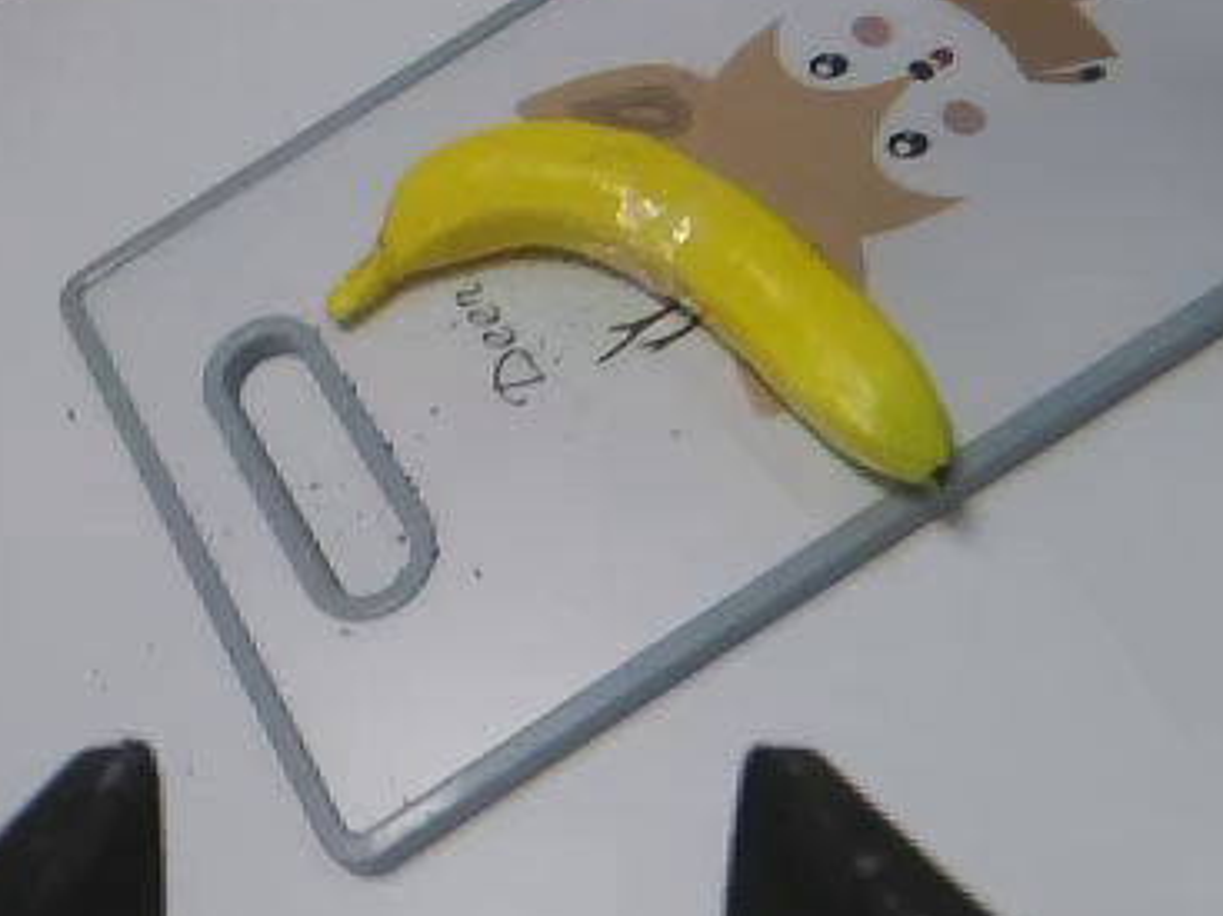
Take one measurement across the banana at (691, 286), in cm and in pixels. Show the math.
Physical span ≈ 16.2 cm
Endpoints: (392, 201), (915, 350)
Span in pixels = √((915 − 392)² + (350 − 201)²) = 544 px
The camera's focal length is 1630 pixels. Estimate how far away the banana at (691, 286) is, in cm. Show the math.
Depth = focal length × physical span / span in pixels = 1630 × 16.2 / 544 = 48.5 cm
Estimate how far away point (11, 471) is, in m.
0.527
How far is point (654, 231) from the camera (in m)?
0.457
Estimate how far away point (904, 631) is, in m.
0.422
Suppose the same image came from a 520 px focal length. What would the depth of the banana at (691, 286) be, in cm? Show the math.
Depth = focal length × physical span / span in pixels = 520 × 16.2 / 544 = 15.5 cm
